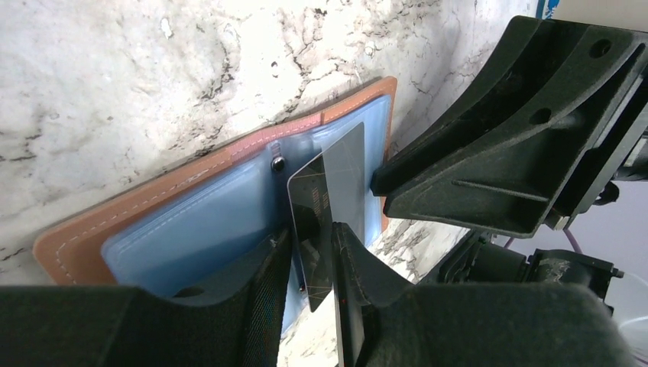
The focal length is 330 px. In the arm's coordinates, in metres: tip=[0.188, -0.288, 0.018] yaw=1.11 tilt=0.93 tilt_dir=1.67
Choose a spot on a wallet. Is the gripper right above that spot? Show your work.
Wallet: pixel (68, 245)
Where the gripper would land: (308, 227)
Error right in the picture ≈ -0.082 m
Error up in the picture ≈ 0.030 m (measured in the arm's xy plane; from this camera angle, the point appears below the landing spot)
Picture right, in the arm's axes = (cos(yaw), sin(yaw)) = (cos(1.11), sin(1.11)) = (0.445, 0.896)
Picture up, in the arm's axes = (-sin(yaw), cos(yaw)) = (-0.896, 0.445)
Move = error right · picture right + error up · picture up = -0.082 · (0.445, 0.896) + 0.030 · (-0.896, 0.445) = (-0.063, -0.060) m
New position = tip + move = (0.188, -0.288) + (-0.063, -0.060) = (0.125, -0.348) m
Distance to move = √((-0.063)² + (-0.060)²) = 0.087 m
Lined up (within 0.02 m)? 0.087 ≥ 0.02, so no
